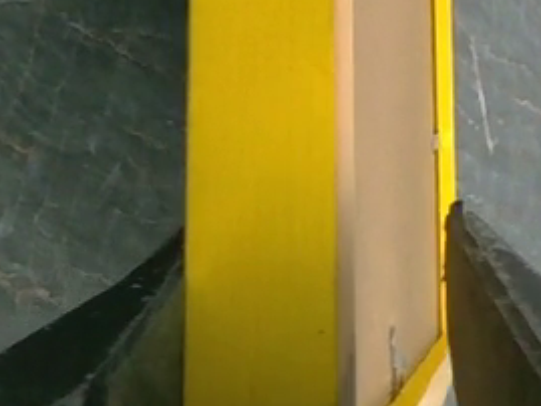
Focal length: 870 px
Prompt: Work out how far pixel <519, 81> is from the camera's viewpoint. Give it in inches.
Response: 20.7 inches

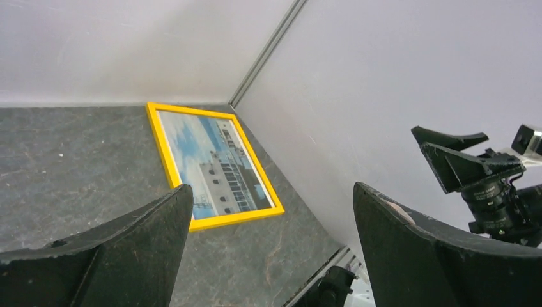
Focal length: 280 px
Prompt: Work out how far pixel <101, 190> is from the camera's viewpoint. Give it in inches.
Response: 23.9 inches

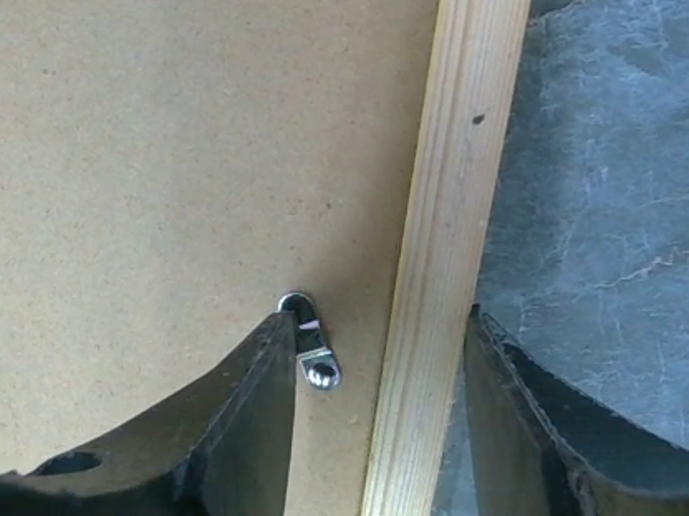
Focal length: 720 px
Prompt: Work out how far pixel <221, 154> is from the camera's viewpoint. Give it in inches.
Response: 6.0 inches

